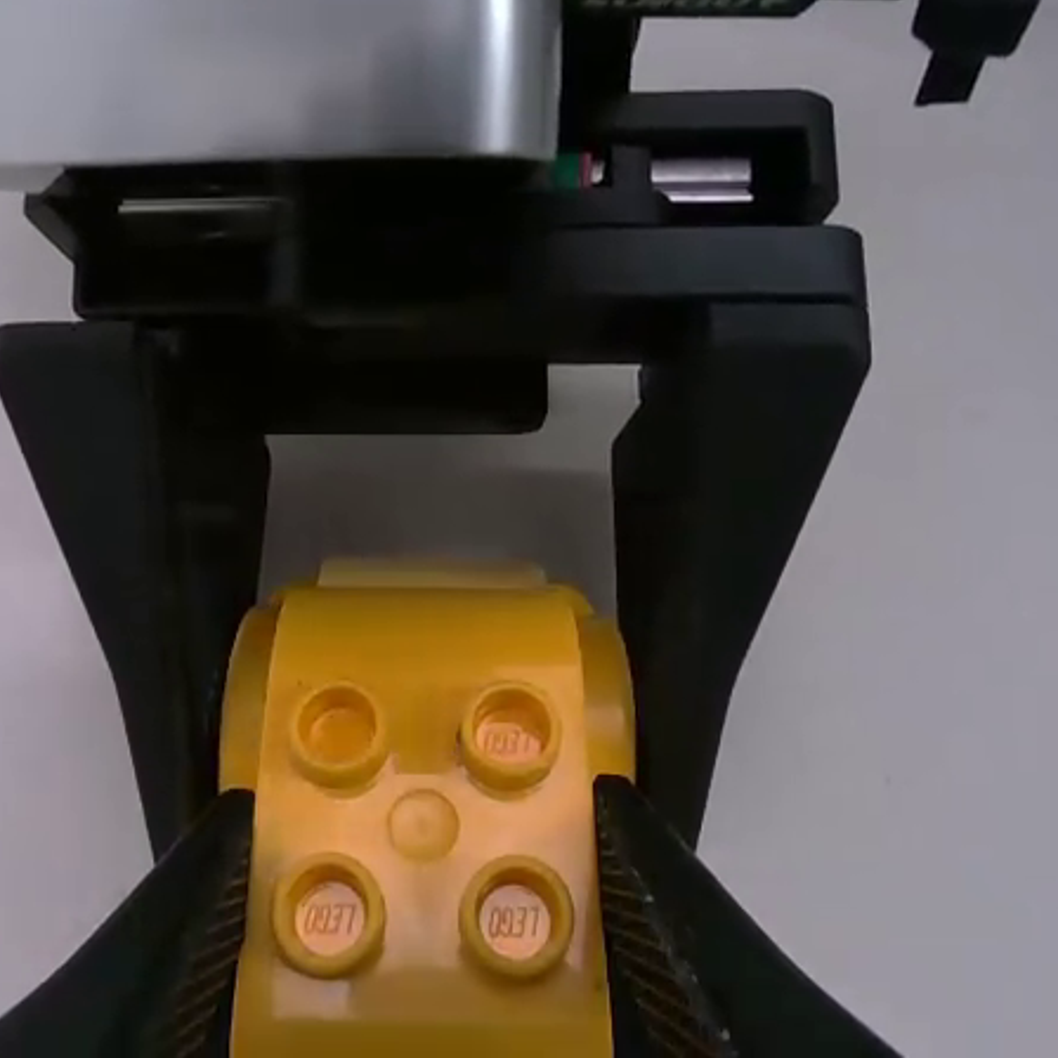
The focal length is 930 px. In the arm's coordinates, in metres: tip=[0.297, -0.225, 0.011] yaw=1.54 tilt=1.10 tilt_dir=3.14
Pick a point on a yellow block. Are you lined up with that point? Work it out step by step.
Yellow block: at (423, 721)
Going straight down, the gripper lands at: (424, 834)
Gap right in the picture ≈ 0.001 m
Gap up in the picture ≈ 0.008 m
Picture right, in the arm's axes = (cos(yaw), sin(yaw)) = (cos(1.54), sin(1.54)) = (0.031, 1.000)
Picture up, in the arm's axes = (-sin(yaw), cos(yaw)) = (-1.000, 0.031)
Move = gap right · picture right + gap up · picture up = 0.001 · (0.031, 1.000) + 0.008 · (-1.000, 0.031) = (-0.008, 0.001) m
Goal = tip + move = (0.297, -0.225) + (-0.008, 0.001) = (0.289, -0.224) m
Length of the move = √((-0.008)² + 0.001²) = 0.008 m
Lined up (within 0.02 m)? 0.008 < 0.02, so yes
